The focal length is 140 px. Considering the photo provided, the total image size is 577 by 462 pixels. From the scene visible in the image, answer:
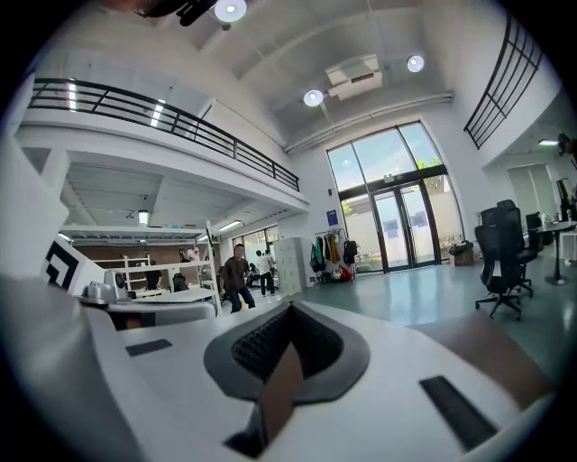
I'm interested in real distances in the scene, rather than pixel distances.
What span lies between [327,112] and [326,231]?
12.664ft

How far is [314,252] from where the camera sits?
13.398 feet

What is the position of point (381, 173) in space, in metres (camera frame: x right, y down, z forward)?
(2.763, -1.815, 3.512)

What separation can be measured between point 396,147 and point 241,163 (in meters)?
4.552

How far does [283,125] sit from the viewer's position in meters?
4.304

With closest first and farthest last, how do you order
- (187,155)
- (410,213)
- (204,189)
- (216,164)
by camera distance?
1. (187,155)
2. (216,164)
3. (204,189)
4. (410,213)

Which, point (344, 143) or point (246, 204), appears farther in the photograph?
point (344, 143)

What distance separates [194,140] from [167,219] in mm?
2662

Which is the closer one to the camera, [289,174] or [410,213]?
[410,213]

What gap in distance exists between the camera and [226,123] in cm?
258.9

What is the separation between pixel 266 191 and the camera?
9.245ft

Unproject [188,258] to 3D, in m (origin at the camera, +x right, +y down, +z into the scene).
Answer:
(-1.498, 0.372, 1.703)

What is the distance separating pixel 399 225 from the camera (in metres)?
3.270

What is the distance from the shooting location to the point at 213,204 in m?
3.156

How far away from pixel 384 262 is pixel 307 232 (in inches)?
98.77

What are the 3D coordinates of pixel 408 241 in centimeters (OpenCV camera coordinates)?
(330.5, 23.1, 312.2)

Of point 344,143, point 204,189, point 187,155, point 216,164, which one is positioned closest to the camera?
point 187,155

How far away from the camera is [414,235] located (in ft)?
9.990

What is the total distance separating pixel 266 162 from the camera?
334.7 centimetres

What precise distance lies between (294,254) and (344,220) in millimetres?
1875

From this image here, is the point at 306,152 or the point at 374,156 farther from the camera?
the point at 306,152

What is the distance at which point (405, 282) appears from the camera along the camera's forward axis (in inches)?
92.30

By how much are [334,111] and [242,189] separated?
14.362ft
